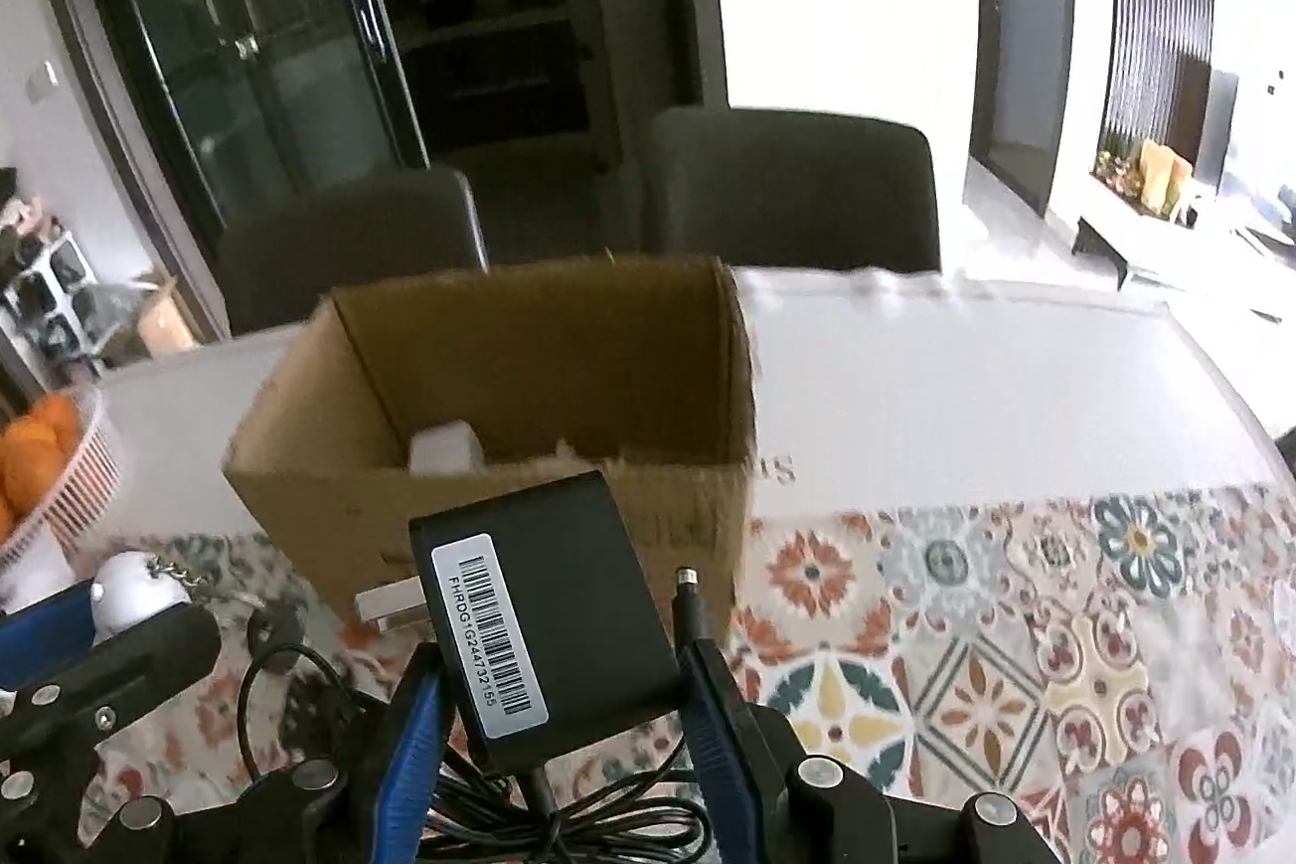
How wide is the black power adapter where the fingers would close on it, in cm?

approximately 4.0 cm

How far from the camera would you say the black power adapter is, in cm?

approximately 11.2 cm

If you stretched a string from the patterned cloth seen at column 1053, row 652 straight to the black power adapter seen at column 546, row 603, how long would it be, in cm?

approximately 34.7 cm

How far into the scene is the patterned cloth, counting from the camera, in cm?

approximately 27.4 cm

